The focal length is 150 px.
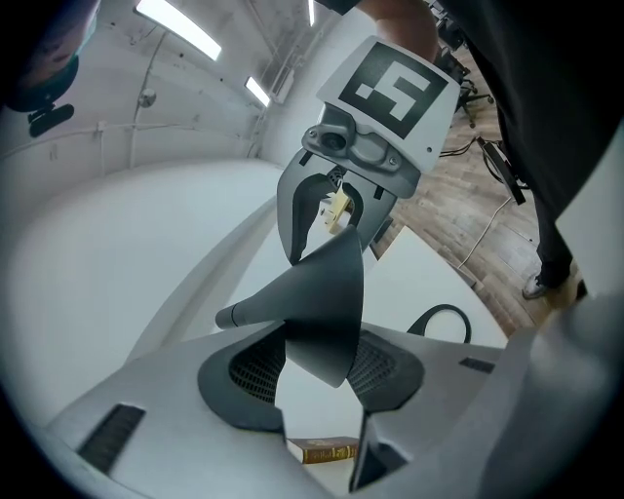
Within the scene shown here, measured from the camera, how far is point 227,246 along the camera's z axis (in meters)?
0.78

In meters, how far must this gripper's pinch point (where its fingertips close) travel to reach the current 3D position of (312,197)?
0.12

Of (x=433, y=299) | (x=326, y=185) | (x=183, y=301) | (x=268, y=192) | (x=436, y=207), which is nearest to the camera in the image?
(x=326, y=185)

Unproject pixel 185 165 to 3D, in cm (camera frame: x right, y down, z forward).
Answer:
(-159.0, -105.5, 134.8)

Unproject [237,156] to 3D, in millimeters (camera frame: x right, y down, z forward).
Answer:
(-1812, -2233, 2962)

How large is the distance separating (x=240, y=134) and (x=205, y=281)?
12.653 ft

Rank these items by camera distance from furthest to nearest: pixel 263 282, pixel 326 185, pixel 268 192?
pixel 268 192
pixel 263 282
pixel 326 185

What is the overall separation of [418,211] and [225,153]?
3541 millimetres

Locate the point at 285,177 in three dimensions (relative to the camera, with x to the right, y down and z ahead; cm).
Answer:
(-2.6, -6.6, 12.7)

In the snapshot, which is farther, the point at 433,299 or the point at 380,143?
the point at 433,299

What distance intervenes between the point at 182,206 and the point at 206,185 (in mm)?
490

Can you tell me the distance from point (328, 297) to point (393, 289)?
452mm

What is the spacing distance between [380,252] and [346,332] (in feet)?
6.57

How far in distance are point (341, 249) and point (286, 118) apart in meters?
5.06

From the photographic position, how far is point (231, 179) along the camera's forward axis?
4.842 feet

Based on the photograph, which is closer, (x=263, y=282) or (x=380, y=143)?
(x=380, y=143)

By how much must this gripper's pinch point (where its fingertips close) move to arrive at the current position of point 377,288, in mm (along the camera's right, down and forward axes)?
(237, 97, 412)

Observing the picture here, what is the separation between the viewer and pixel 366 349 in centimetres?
7.7

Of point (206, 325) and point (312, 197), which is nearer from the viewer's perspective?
point (312, 197)

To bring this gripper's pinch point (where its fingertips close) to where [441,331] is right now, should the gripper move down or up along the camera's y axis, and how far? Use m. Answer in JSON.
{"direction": "down", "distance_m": 0.150}

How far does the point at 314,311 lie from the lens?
0.332ft

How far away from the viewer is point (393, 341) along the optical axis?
0.224ft

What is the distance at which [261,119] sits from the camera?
10.045 feet

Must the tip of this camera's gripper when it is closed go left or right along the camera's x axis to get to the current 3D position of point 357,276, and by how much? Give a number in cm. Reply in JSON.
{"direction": "right", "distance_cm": 2.2}

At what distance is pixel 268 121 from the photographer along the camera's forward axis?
338.5 cm

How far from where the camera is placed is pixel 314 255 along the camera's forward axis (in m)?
0.12

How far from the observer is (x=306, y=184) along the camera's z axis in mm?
132
